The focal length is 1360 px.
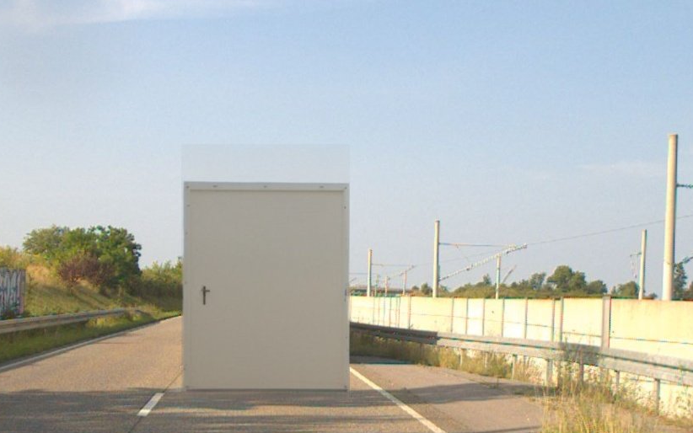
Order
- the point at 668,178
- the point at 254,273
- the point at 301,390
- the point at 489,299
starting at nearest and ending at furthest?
the point at 301,390
the point at 254,273
the point at 668,178
the point at 489,299

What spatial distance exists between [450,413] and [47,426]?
5196 mm

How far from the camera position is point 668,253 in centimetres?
3899

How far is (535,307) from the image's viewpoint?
5491cm

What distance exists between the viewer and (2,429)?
1446 cm

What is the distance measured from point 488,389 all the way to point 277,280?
13.0 meters

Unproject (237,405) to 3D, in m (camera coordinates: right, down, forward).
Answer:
(-1.46, 2.41, 18.04)

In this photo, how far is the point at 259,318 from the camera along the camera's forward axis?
33.6 metres

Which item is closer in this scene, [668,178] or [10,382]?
[10,382]

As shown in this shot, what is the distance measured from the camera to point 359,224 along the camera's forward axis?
30361 millimetres

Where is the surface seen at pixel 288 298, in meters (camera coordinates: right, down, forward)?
(-1.29, 1.74, 30.16)

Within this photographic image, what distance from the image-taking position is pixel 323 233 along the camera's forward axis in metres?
30.4

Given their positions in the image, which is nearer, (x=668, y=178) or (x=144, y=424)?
(x=144, y=424)

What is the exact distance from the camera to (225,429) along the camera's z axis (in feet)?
48.9

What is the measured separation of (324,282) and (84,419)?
14.6m

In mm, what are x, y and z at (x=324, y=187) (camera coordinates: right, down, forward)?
(-510, -619, 30431)

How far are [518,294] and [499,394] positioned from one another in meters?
39.9

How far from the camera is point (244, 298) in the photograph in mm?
30030

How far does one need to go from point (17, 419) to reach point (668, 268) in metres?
26.8

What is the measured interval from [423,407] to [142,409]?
12.3ft

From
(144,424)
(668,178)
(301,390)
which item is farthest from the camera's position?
(668,178)

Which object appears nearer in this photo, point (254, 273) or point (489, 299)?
point (254, 273)

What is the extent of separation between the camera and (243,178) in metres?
30.3
